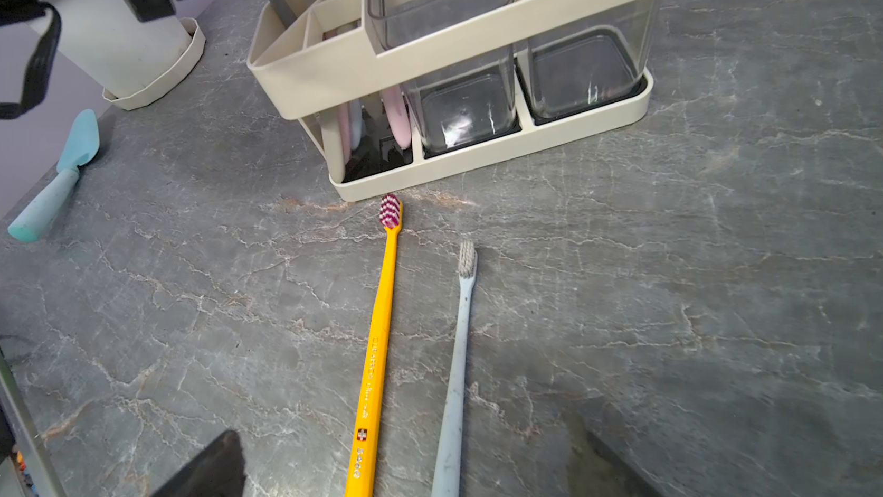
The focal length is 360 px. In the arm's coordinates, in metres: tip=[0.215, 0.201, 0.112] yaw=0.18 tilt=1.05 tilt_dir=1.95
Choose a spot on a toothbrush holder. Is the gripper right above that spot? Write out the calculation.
Toothbrush holder: at (491, 14)
Spot straight below the gripper: (469, 469)
Offset right in the picture ≈ 0.043 m
Offset up in the picture ≈ 0.180 m
Picture right, in the arm's axes = (cos(yaw), sin(yaw)) = (cos(0.18), sin(0.18)) = (0.984, 0.179)
Picture up, in the arm's axes = (-sin(yaw), cos(yaw)) = (-0.179, 0.984)
Move = offset right × picture right + offset up × picture up = 0.043 × (0.984, 0.179) + 0.180 × (-0.179, 0.984) = (0.010, 0.185) m
New position = tip + move = (0.215, 0.201) + (0.010, 0.185) = (0.225, 0.386) m
Length of the move = √(0.010² + 0.185²) = 0.185 m
Lined up (within 0.02 m)? 0.185 ≥ 0.02, so no
